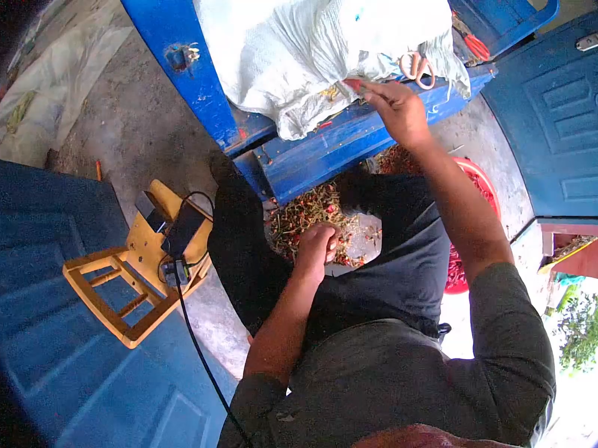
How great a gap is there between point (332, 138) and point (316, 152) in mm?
47

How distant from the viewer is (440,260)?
1.480ft

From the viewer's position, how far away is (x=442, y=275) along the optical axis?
457mm

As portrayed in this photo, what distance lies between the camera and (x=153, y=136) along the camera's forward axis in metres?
0.837

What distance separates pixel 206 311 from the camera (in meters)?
0.904

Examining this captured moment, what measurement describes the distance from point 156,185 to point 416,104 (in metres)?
0.700

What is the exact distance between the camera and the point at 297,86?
12.54 inches

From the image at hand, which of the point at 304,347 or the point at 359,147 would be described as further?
the point at 359,147

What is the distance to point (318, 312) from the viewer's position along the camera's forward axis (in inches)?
17.09

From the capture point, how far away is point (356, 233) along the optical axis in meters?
0.971

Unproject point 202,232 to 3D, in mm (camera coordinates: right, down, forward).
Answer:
(-278, 24, 623)

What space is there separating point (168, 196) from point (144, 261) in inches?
8.43

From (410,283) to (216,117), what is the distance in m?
0.472

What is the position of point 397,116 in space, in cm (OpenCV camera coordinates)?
(15.1, -17.1, 31.0)

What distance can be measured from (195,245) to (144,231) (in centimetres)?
18.7

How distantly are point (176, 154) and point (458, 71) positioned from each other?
1.053m

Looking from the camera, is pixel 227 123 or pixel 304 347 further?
pixel 304 347

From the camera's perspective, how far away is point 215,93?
0.194 m

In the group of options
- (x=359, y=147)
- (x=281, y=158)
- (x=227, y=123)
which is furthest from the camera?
(x=359, y=147)

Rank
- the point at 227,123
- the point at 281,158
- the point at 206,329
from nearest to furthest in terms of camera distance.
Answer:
the point at 227,123
the point at 281,158
the point at 206,329

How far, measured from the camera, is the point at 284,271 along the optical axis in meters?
0.515

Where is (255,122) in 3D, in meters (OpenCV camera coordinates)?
(-0.078, -0.174, 0.364)
